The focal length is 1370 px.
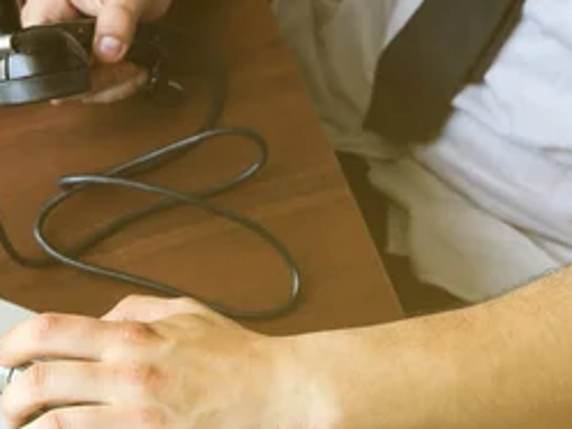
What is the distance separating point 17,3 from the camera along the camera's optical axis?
1059mm

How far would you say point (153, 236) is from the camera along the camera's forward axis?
1010 mm

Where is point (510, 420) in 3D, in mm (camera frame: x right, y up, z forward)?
(141, -131, 878)

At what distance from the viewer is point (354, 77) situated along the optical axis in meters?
1.27

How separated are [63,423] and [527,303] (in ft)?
1.00

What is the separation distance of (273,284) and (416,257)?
24cm

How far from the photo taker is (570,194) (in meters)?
1.13

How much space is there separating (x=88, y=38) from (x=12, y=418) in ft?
1.11

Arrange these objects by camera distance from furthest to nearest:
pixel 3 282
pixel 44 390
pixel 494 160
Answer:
pixel 494 160 > pixel 3 282 > pixel 44 390

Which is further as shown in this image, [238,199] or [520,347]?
[238,199]

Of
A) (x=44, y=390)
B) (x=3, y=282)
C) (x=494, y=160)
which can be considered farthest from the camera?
(x=494, y=160)

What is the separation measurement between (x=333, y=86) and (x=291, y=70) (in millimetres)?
187

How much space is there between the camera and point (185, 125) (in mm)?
1063

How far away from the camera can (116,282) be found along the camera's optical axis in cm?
98

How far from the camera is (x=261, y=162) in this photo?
3.42 ft

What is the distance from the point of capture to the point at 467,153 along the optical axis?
1182mm

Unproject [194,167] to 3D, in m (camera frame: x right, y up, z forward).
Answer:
(-0.07, 0.04, 1.04)

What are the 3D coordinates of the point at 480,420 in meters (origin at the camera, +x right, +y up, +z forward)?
(0.12, -0.13, 0.87)

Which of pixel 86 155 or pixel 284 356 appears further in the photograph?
pixel 86 155

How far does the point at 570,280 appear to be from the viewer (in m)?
0.89

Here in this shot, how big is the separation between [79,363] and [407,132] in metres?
0.47

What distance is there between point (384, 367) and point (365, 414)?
3cm
